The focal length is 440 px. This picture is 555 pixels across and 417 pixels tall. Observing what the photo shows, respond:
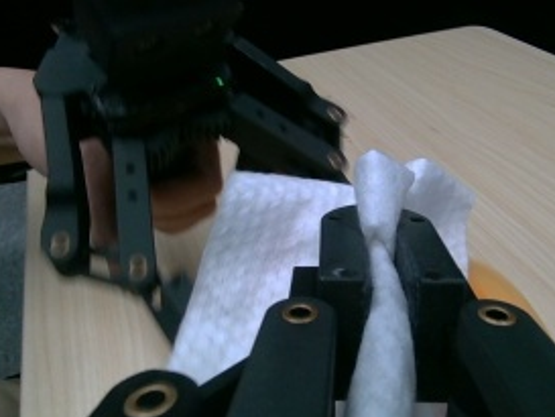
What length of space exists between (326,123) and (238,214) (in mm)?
64

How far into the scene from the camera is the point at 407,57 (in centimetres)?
54.4

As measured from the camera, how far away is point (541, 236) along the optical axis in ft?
0.94

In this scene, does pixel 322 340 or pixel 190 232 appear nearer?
pixel 322 340

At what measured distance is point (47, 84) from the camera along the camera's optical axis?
0.15 meters

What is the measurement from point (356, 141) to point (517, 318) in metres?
0.34

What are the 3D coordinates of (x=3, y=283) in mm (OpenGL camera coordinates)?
(-732, -203, -1271)

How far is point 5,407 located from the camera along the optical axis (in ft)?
1.07

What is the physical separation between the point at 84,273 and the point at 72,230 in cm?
1.3

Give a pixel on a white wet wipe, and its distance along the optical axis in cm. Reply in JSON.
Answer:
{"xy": [263, 249], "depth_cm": 12.7}

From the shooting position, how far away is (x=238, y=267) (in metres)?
0.12

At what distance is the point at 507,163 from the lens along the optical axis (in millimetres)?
355

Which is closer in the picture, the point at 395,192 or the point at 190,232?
the point at 395,192

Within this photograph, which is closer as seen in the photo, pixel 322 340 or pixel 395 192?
pixel 322 340

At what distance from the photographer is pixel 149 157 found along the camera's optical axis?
16.1 cm

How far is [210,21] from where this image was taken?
156mm

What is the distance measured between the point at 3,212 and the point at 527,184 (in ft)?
5.24

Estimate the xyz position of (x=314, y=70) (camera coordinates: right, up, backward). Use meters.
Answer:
(0.045, 0.166, -0.529)
